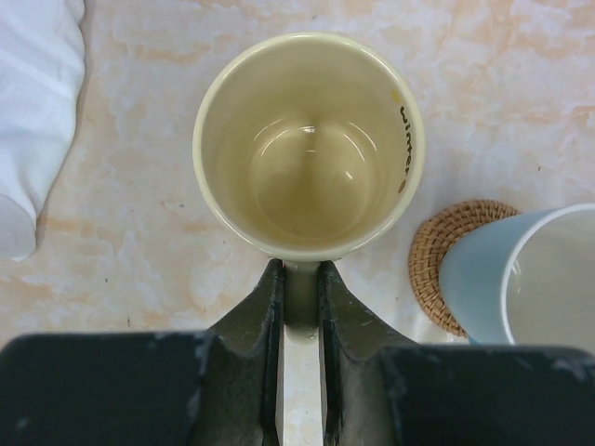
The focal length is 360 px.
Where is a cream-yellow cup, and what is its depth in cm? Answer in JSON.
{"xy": [309, 146], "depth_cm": 16.4}
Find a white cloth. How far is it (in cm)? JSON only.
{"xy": [42, 48], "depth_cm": 25.1}
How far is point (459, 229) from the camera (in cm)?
25.4
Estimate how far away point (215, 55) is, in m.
0.272
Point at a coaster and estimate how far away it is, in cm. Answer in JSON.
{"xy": [437, 236], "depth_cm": 25.5}
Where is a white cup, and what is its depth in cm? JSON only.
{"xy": [517, 278], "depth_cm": 24.9}
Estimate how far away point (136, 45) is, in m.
0.273
